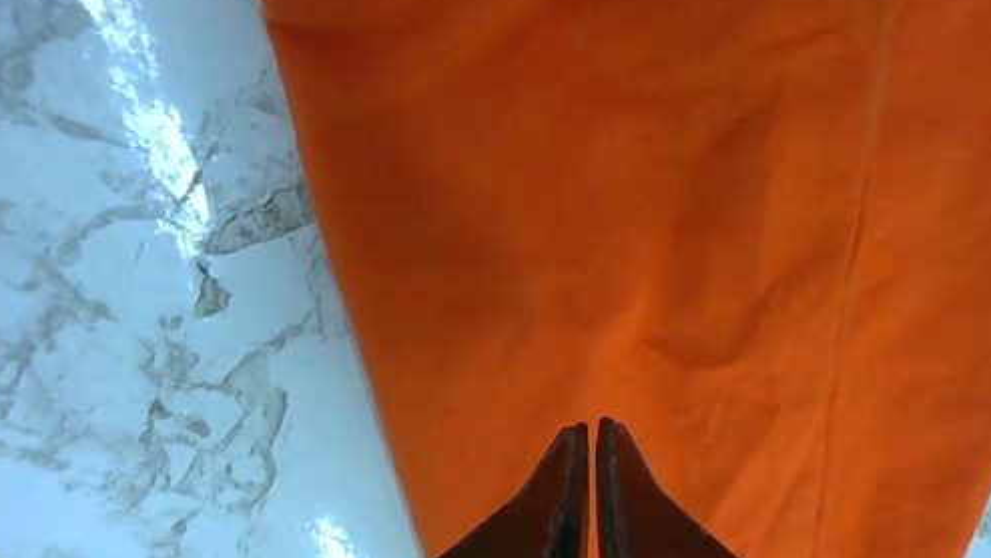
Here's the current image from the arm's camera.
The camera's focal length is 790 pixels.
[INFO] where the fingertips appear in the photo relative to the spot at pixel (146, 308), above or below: Below
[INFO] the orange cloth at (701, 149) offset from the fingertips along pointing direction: 58 mm
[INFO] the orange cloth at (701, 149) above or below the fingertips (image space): Above
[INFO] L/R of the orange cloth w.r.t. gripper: Right
